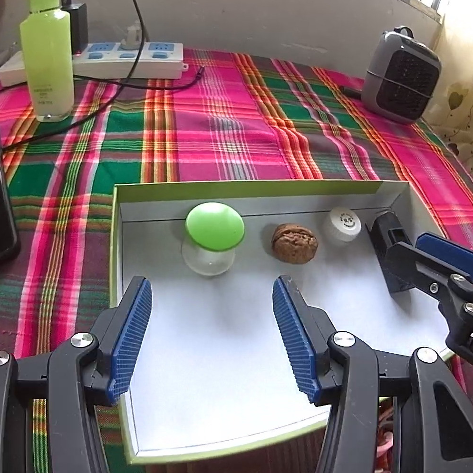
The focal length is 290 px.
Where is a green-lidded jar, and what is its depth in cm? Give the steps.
Location: (215, 229)
Opposite edges: (208, 275), (218, 202)
Size in pixels = √((218 − 208)² + (275 − 202)²) = 74 px
True size ≈ 4.4 cm
Distance from the camera = focal length × true size / size in pixels = 290 × 4.4 / 74 = 17.2 cm
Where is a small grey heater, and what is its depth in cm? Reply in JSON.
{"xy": [402, 70], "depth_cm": 31.2}
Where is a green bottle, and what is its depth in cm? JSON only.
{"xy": [46, 40], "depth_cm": 19.4}
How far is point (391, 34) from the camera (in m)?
0.296
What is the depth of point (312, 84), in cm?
39.7
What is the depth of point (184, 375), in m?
0.133
